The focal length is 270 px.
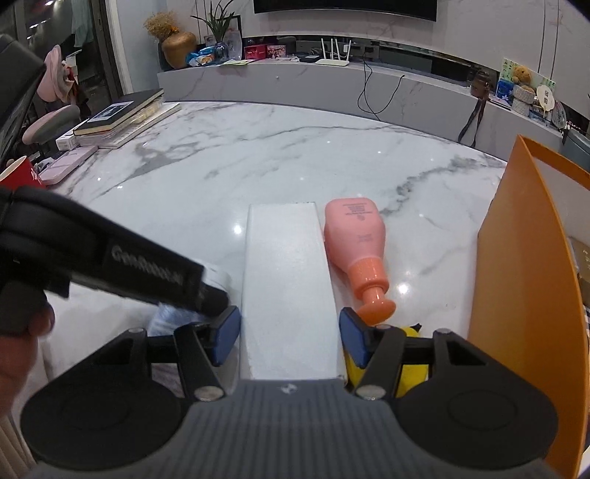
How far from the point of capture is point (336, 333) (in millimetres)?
126

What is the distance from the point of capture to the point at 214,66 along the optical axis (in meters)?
1.703

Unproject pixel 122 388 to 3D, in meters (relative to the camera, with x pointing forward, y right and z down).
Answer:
(0.052, -0.040, 0.034)

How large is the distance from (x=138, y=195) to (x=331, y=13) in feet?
5.943

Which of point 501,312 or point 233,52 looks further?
point 233,52

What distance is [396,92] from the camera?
51.25 inches

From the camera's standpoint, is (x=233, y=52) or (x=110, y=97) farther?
(x=110, y=97)

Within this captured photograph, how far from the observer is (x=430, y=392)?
52mm

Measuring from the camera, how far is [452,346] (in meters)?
0.074

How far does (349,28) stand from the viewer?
133.4 centimetres

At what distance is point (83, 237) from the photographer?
0.066 m

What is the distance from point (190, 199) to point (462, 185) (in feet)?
1.109

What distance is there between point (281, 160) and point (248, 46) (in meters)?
1.987

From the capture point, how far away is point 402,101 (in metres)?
1.323

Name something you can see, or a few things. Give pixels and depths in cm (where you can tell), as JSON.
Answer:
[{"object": "orange paper bag", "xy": [516, 294], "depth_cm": 11.0}, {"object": "red cup", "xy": [18, 172]}, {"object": "pink case", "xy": [66, 164], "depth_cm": 40.5}, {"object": "pink bottle", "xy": [353, 235], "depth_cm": 19.2}]

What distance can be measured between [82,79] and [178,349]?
3.170 meters

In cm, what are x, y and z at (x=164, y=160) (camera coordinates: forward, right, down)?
(37.9, -19.2, -13.5)

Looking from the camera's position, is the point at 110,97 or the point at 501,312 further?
the point at 110,97
